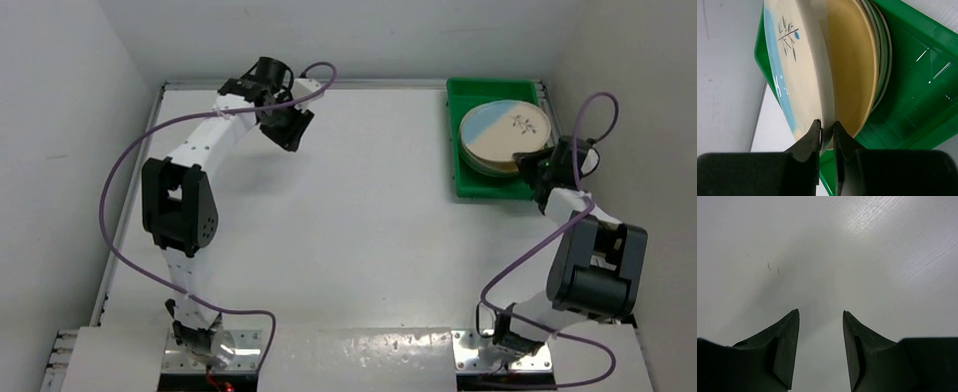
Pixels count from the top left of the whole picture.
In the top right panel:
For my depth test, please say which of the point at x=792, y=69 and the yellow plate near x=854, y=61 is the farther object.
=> point at x=792, y=69
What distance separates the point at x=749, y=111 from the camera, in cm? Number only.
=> 64.9
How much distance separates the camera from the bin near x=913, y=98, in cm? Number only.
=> 19.1
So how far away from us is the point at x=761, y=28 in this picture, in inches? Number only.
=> 13.7
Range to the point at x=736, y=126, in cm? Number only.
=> 67.3
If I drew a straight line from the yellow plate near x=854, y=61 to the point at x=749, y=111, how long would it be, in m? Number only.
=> 0.603
